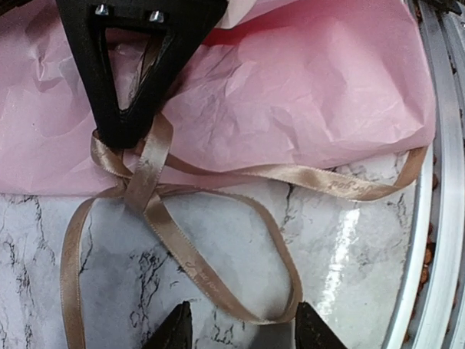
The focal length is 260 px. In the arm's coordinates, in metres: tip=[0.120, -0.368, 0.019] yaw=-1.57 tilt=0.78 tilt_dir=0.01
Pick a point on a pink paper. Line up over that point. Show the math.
Pink paper: at (320, 83)
Where the gripper would land: (243, 311)
Gap right in the image ≈ 0.036 m
Gap up in the image ≈ 0.093 m
Image right, in the arm's axes = (cos(yaw), sin(yaw)) = (cos(-1.57), sin(-1.57)) = (0.001, -1.000)
Image up, in the arm's axes = (-sin(yaw), cos(yaw)) = (1.000, 0.001)
Move = gap right * image right + gap up * image up = 0.036 * (0.001, -1.000) + 0.093 * (1.000, 0.001) = (0.093, -0.036) m
Goal = tip + move = (0.120, -0.368) + (0.093, -0.036) = (0.213, -0.404) m
Distance to move = sqrt(0.093^2 + (-0.036)^2) = 0.100 m
Already lined up (within 0.02 m)? 0.100 >= 0.02, so no
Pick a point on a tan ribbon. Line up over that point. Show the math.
Tan ribbon: at (140, 190)
Where the gripper would land: (243, 311)
Gap right in the image ≈ -0.043 m
Gap up in the image ≈ 0.052 m
Image right, in the arm's axes = (cos(yaw), sin(yaw)) = (cos(-1.57), sin(-1.57)) = (0.001, -1.000)
Image up, in the arm's axes = (-sin(yaw), cos(yaw)) = (1.000, 0.001)
Move = gap right * image right + gap up * image up = -0.043 * (0.001, -1.000) + 0.052 * (1.000, 0.001) = (0.052, 0.043) m
Goal = tip + move = (0.120, -0.368) + (0.052, 0.043) = (0.172, -0.325) m
Distance to move = sqrt(0.052^2 + 0.043^2) = 0.067 m
Already lined up (within 0.02 m)? 0.067 >= 0.02, so no
